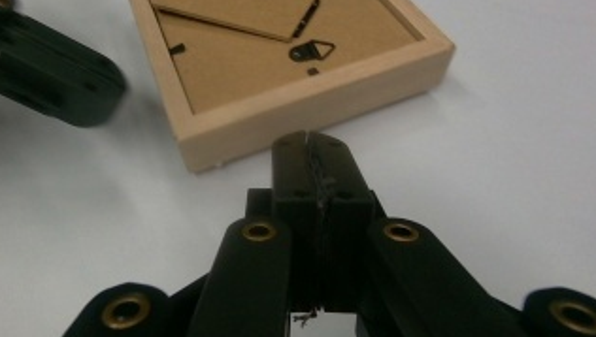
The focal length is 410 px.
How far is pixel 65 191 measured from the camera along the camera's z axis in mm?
165

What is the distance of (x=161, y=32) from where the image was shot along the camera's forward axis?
0.17m

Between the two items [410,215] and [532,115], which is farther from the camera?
[532,115]

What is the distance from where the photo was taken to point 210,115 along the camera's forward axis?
5.93 inches

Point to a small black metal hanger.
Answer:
(312,51)

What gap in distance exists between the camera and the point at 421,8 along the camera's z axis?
0.23 metres

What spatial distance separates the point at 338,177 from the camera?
81mm

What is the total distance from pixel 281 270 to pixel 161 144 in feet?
0.44

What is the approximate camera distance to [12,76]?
122 millimetres

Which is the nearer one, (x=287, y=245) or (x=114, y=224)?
(x=287, y=245)

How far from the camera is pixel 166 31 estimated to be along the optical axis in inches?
7.06

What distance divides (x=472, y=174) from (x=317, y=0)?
102mm

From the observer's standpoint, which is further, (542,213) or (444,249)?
(542,213)

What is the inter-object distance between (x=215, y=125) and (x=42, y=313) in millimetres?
90

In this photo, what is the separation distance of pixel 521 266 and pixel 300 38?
12.3cm

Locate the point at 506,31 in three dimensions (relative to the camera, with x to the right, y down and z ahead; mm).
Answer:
(110, -73, 222)

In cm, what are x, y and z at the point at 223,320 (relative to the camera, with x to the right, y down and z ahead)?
(-1.0, 1.9, 5.2)

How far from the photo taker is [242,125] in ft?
0.50
